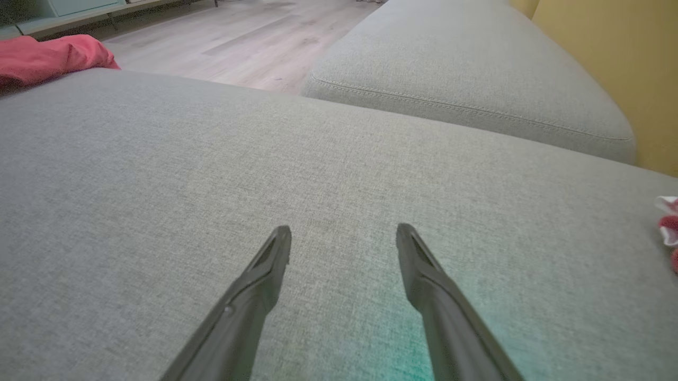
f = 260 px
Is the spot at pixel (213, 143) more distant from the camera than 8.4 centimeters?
yes
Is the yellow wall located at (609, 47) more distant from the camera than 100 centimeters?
no
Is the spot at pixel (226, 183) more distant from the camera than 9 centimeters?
yes
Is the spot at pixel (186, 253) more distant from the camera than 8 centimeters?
yes
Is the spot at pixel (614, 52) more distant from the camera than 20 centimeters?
yes
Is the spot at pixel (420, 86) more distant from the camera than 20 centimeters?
yes
